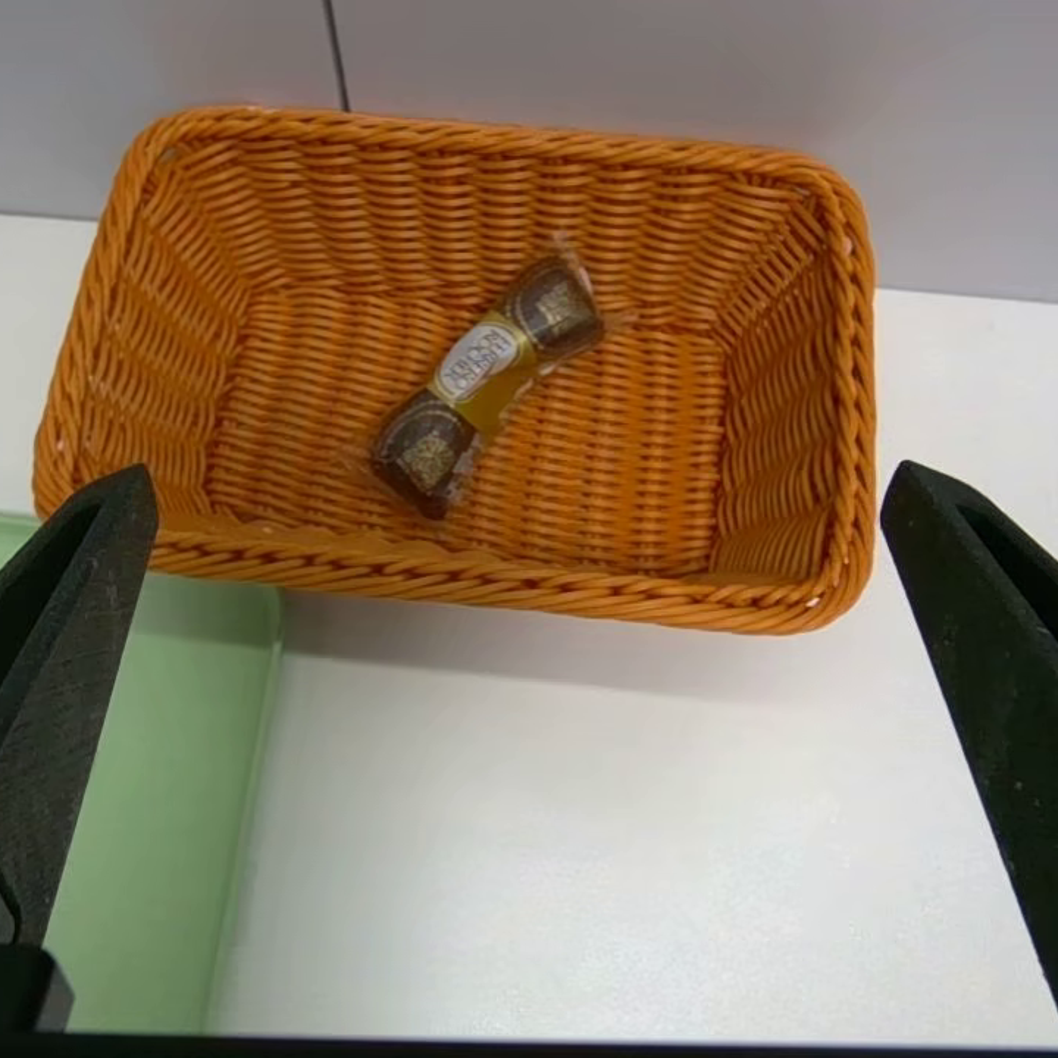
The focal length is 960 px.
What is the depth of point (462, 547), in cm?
40.4
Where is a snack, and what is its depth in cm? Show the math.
Position in the image: (540, 325)
Endpoints: (396, 491), (585, 276)
Span in the image = sqrt((585 - 396)^2 + (491 - 276)^2) = 286 px
Actual span: about 11.9 cm
Depth = focal length * actual span / span in the image = 960 * 11.9 / 286 = 39.9 cm
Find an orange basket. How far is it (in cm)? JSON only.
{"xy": [318, 232], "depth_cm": 42.6}
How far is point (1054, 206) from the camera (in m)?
0.392
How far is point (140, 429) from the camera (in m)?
0.382
